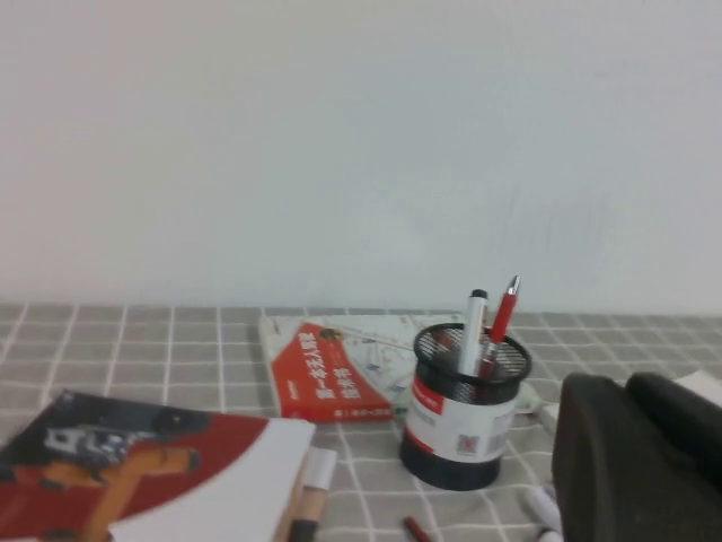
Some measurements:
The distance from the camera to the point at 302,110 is 26.9 inches.
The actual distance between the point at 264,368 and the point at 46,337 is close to 8.2 inches.
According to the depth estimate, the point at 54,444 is 19.4 inches from the camera.
